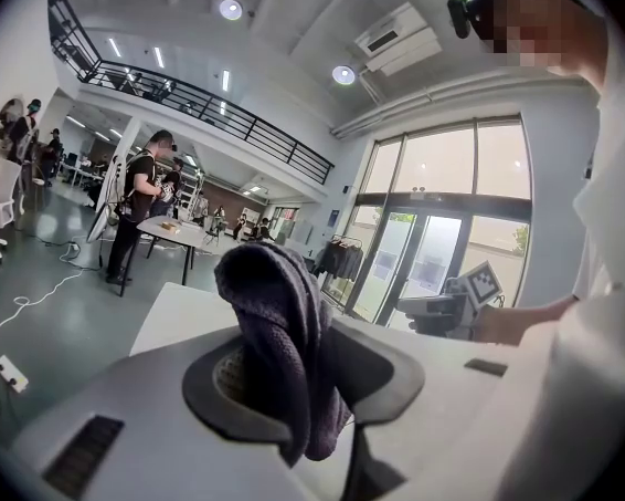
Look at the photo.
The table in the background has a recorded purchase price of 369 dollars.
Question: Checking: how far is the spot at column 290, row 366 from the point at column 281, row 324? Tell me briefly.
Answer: roughly 0.02 metres

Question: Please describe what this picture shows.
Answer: A wide-angle view shows a dark piece of fabric held in a gripper in a large, bright indoor space, with people standing around tables, a railed upper level, and tall glass doors.

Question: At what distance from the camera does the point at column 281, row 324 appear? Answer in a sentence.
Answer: I'd say 0.07 metres.

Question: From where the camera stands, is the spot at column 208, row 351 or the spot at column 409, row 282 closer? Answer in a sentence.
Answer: The spot at column 208, row 351 is closest.

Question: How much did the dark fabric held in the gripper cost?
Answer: Can't tell from the photo.

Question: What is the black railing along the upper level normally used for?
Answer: It keeps people from falling off the edge of the upper floor.

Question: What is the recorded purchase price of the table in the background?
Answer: 369 dollars

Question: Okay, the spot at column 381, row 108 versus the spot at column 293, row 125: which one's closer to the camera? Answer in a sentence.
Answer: The spot at column 381, row 108 is closest.

